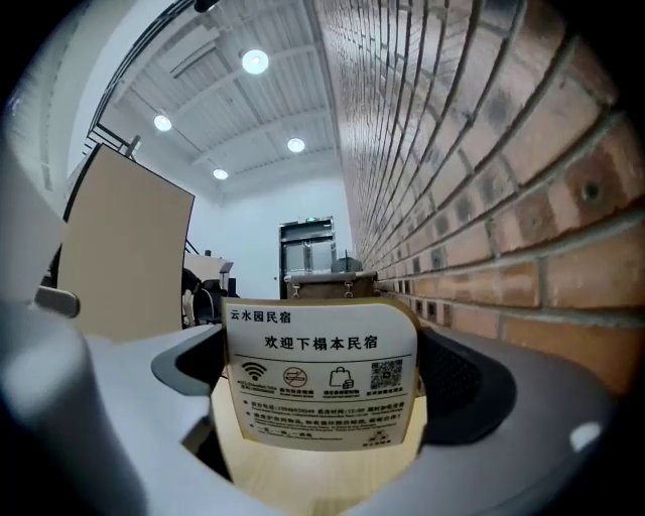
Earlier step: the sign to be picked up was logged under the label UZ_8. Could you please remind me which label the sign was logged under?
UZ_8
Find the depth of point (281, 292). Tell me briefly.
Approximately 181.9 inches.
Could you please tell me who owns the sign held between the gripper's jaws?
I'm afraid the photo can't show who owns it.
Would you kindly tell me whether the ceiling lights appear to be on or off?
They appear to be on.
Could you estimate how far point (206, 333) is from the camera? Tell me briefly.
Roughly 2.6 inches from the viewpoint.
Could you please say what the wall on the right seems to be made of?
Bricks with mortar
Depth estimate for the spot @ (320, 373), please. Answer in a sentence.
The spot @ (320, 373) sits about 2.7 inches away.
